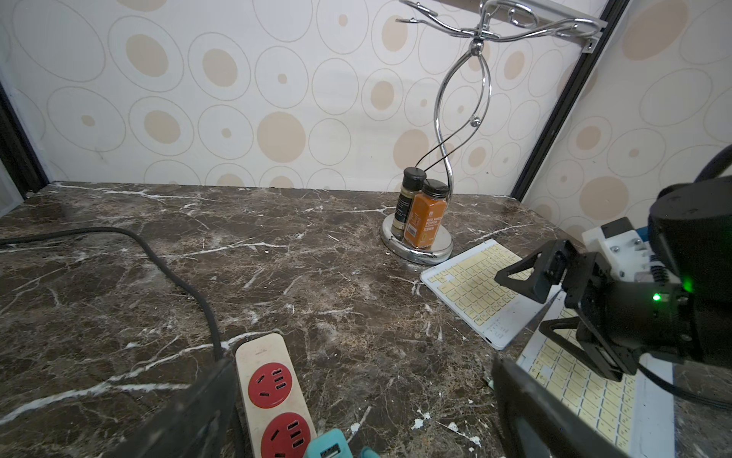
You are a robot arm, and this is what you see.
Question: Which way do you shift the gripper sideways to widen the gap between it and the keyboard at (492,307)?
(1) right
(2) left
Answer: 2

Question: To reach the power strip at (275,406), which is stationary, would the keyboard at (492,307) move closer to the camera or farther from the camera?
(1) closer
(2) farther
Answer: 1

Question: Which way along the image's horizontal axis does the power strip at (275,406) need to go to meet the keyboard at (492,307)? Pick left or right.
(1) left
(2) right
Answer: 2

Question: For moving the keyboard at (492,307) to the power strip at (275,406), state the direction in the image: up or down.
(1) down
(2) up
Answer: 1

